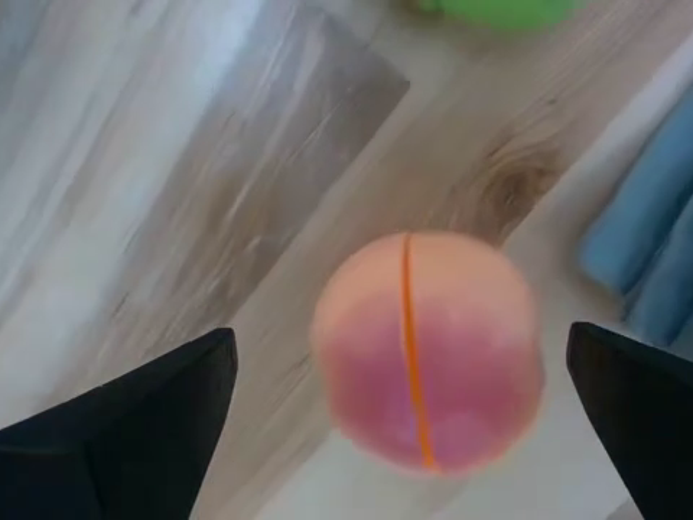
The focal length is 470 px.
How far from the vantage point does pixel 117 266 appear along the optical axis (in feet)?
0.42

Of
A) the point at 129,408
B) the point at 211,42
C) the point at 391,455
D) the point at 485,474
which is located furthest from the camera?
the point at 485,474

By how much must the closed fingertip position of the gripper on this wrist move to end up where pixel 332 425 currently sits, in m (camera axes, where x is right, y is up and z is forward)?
(-0.017, -0.029, 0.030)

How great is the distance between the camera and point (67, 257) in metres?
0.13

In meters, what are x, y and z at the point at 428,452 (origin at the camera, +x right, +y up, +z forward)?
(0.015, -0.037, 0.088)

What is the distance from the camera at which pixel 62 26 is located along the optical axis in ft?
0.36

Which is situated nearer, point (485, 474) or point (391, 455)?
point (391, 455)

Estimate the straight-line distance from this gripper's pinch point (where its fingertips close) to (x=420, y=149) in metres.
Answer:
0.05

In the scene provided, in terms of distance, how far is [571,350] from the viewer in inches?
4.11

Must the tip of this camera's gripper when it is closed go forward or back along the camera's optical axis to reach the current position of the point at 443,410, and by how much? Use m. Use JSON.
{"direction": "back", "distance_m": 0.025}

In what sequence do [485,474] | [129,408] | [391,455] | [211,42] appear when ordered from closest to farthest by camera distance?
[129,408]
[391,455]
[211,42]
[485,474]

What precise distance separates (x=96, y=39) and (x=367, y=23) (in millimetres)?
64

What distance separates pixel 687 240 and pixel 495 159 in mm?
49

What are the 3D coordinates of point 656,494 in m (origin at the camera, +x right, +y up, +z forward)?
(0.053, -0.040, 0.077)

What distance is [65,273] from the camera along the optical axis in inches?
5.04

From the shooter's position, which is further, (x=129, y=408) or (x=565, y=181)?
(x=565, y=181)

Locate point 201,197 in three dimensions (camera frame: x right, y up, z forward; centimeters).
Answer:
(-3.7, 1.6, 12.1)

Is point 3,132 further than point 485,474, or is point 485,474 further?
point 485,474

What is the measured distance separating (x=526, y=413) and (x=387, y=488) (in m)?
0.07

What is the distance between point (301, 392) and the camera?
0.447 feet

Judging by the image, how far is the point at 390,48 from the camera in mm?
110

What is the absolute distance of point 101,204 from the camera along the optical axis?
122 millimetres

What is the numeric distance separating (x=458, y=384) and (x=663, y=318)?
64mm

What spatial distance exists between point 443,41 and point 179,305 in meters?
0.10

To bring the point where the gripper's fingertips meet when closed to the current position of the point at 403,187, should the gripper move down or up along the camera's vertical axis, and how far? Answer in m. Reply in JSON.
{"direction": "up", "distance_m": 0.039}

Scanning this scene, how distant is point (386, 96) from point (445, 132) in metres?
0.02

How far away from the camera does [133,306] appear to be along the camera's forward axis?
0.13 m
